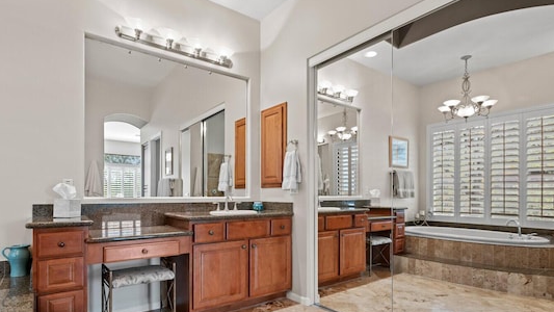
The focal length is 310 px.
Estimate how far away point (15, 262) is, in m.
2.168
